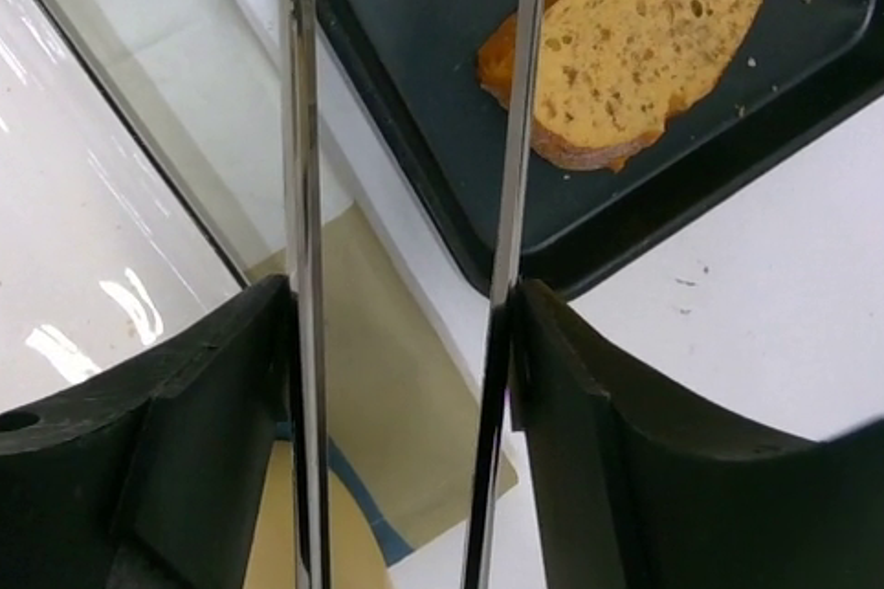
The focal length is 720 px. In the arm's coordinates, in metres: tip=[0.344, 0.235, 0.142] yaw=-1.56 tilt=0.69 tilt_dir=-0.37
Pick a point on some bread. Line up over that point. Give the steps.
Bread: at (646, 21)
Spot straight below the gripper: (320, 181)
Gap right in the image ≈ 0.120 m
Gap up in the image ≈ 0.056 m
Image right, in the arm's axes = (cos(yaw), sin(yaw)) = (cos(-1.56), sin(-1.56)) = (0.011, -1.000)
Image up, in the arm's axes = (-sin(yaw), cos(yaw)) = (1.000, 0.011)
Move = gap right * image right + gap up * image up = 0.120 * (0.011, -1.000) + 0.056 * (1.000, 0.011) = (0.057, -0.119) m
Target = tip + move = (0.344, 0.235) + (0.057, -0.119) = (0.401, 0.116) m
Distance to move = sqrt(0.057^2 + (-0.119)^2) = 0.132 m
Lined up to begin with (within 0.02 m)? 0.132 >= 0.02, so no
